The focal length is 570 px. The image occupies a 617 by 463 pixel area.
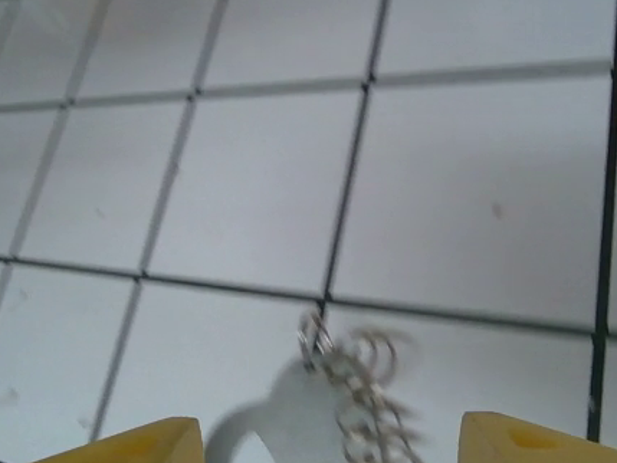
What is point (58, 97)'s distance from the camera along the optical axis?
35.6cm

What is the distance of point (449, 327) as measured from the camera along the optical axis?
0.202 m

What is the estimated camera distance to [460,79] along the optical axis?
9.24 inches

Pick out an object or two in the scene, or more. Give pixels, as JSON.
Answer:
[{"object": "keyring", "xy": [368, 460]}]

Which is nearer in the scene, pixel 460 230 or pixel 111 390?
pixel 460 230

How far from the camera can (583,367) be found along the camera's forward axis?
0.588ft

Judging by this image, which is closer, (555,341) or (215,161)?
(555,341)

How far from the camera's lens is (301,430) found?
0.212 m

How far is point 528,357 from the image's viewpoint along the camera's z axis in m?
0.187

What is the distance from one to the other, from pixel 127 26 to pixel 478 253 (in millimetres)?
262

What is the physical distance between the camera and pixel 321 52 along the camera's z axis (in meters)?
0.273

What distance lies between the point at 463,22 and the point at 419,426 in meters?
0.168

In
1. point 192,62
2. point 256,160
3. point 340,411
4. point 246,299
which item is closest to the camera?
point 340,411

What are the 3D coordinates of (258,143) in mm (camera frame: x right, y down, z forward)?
(-24, -42, 271)

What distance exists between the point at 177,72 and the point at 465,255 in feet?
0.634

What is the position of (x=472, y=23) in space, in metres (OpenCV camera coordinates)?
(0.070, -0.089, 0.242)

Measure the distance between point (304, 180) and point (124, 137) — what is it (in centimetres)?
12.2

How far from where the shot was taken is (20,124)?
0.364 m
